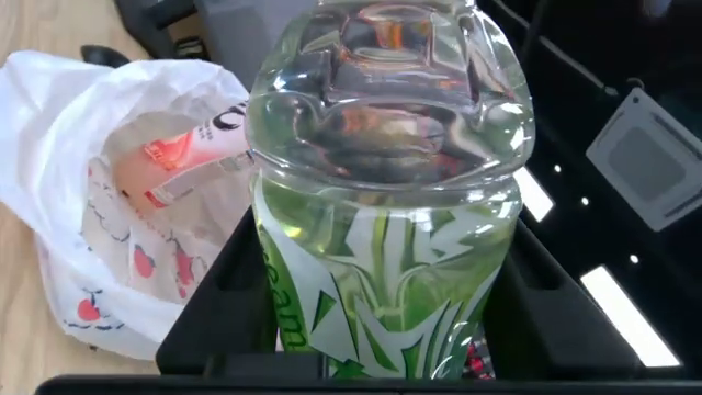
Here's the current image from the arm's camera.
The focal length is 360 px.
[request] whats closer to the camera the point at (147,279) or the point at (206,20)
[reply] the point at (147,279)
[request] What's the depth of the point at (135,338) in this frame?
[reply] about 239 mm
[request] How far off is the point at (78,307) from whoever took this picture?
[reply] about 221 mm
